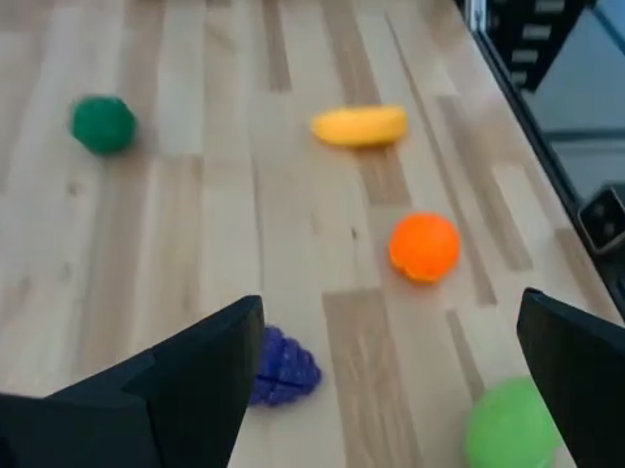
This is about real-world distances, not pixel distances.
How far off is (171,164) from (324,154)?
0.447 feet

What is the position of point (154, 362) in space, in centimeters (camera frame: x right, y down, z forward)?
(-2.6, 2.1, 7.2)

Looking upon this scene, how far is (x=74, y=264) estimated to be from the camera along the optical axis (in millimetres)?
325

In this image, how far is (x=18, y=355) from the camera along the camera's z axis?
0.287m

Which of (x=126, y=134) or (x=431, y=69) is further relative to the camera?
(x=431, y=69)

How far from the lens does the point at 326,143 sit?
0.401 m

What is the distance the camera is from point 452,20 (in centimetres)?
53.0

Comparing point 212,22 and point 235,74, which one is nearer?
point 235,74

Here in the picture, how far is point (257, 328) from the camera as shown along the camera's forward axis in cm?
10.2

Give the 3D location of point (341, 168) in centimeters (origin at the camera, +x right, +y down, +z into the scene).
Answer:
(2.7, -6.0, 38.5)

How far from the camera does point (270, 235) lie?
34.3 centimetres

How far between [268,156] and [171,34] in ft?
0.704

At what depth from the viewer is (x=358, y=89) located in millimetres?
448

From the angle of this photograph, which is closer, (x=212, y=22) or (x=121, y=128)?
(x=121, y=128)

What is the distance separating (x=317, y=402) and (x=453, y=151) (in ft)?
0.873

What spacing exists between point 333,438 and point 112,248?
0.214 m

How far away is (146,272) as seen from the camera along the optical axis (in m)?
0.323
